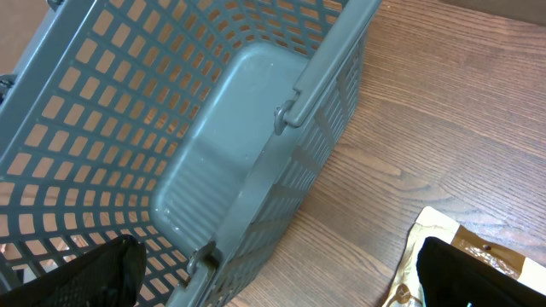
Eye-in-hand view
What's the camera's distance to pixel (x=229, y=33)? No need to be exact.
=> 0.44 meters
What's the distance between pixel (x=281, y=26) and pixel (x=282, y=265)? No need to be exact.
=> 0.35 meters
Is the separation between pixel (x=364, y=275) and the camera under 0.6 meters? (Y/N)
=> Y
I'm checking: pixel (x=139, y=132) further than 0.2 meters from the camera? (Y/N)
=> Y
What distance separates pixel (x=425, y=118) from pixel (x=364, y=275)? No need to be exact.
=> 0.24 meters
Distance, pixel (x=235, y=30) to pixel (x=139, y=132)? No need to be exact.
=> 0.22 meters
Estimate the distance from the camera to pixel (x=425, y=118). No need to be exact.
=> 0.39 meters
